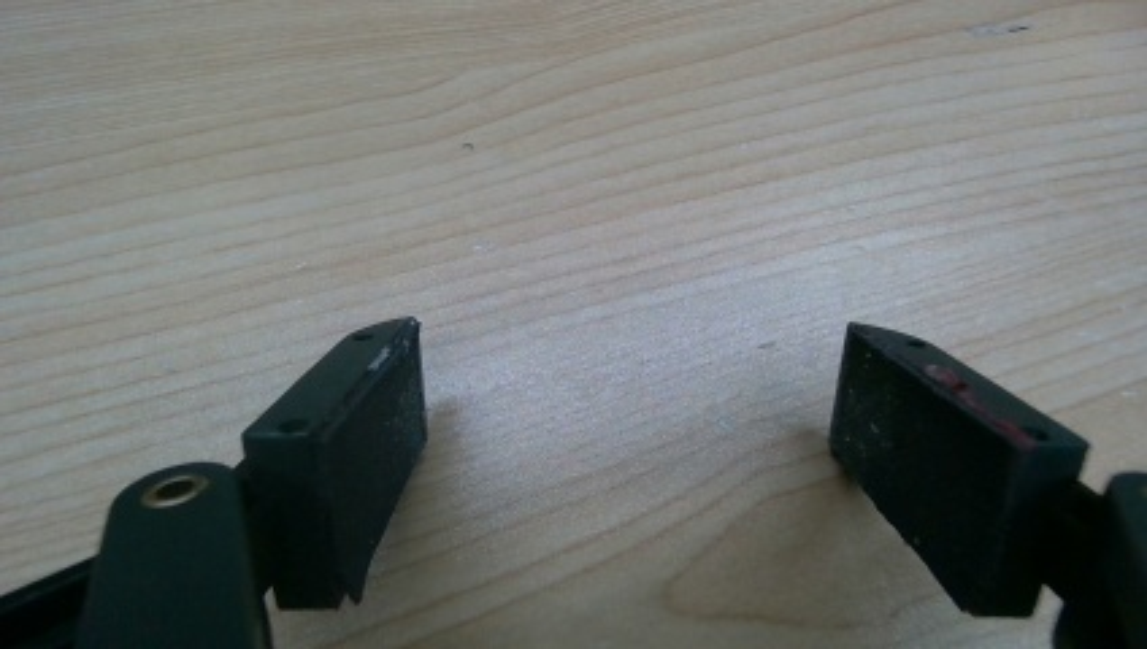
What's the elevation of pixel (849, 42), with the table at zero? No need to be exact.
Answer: About 0 centimetres.
